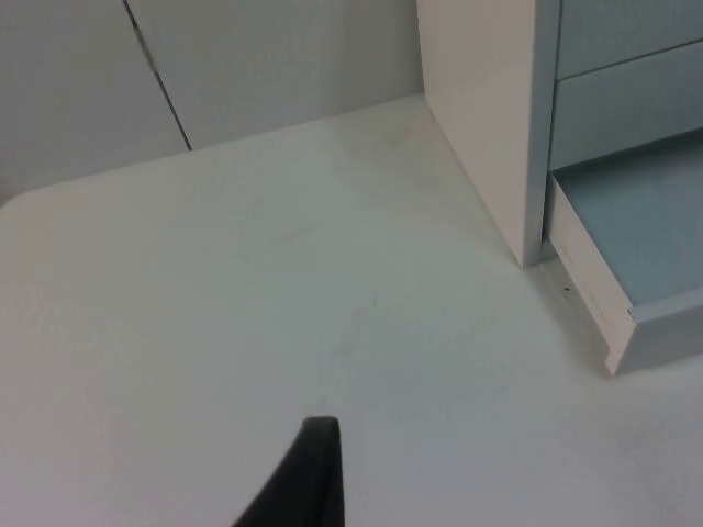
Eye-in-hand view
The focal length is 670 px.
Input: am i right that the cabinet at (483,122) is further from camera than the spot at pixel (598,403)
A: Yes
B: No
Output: A: Yes
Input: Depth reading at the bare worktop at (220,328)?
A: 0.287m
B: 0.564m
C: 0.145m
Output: B: 0.564m
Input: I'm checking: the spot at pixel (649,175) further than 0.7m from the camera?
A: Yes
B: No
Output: B: No
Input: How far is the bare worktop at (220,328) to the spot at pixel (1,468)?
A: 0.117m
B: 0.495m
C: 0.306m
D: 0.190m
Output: D: 0.190m
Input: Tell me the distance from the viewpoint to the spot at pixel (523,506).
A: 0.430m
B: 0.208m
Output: A: 0.430m
